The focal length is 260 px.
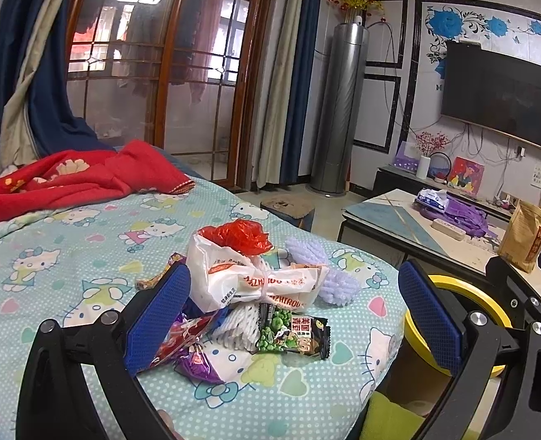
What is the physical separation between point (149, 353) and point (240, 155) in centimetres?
236.6

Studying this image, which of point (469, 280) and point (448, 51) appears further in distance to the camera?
point (448, 51)

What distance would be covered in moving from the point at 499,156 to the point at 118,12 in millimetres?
3219

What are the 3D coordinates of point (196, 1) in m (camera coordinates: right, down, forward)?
(-0.646, -1.700, 1.406)

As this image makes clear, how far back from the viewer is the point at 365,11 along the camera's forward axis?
6.491 ft

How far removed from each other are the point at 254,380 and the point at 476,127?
2434 mm

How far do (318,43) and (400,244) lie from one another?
2268 millimetres

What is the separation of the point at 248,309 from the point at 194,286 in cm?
6.6

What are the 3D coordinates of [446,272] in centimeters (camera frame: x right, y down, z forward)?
(61.3, 20.1, 73.5)

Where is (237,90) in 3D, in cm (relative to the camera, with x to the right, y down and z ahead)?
(-31.2, -114.5, 205.7)

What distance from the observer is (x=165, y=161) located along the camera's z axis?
1.898 feet

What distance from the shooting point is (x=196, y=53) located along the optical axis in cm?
165.7

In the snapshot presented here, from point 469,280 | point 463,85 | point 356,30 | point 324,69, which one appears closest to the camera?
point 469,280

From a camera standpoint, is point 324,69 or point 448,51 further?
point 324,69

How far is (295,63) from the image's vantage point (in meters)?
1.931

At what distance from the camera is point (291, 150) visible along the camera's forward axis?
90.47 inches

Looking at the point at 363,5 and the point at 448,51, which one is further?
the point at 363,5

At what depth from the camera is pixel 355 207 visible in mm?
1076

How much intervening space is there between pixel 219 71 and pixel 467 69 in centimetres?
219.7

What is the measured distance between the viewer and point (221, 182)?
231.5 centimetres

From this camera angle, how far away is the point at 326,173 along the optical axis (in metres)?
2.494

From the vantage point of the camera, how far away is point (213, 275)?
22.1 cm

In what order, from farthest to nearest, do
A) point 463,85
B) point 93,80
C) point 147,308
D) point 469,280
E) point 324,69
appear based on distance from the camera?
point 324,69, point 463,85, point 93,80, point 469,280, point 147,308
